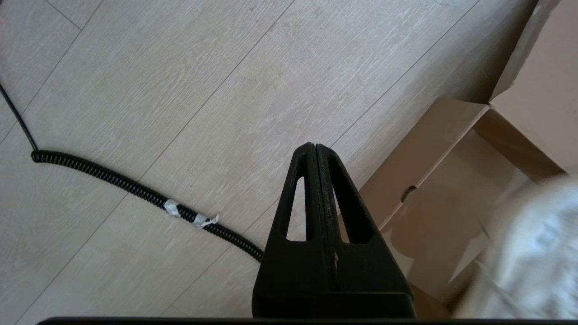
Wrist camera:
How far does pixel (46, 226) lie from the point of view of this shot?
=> around 22.1 in
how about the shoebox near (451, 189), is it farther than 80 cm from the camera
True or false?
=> false
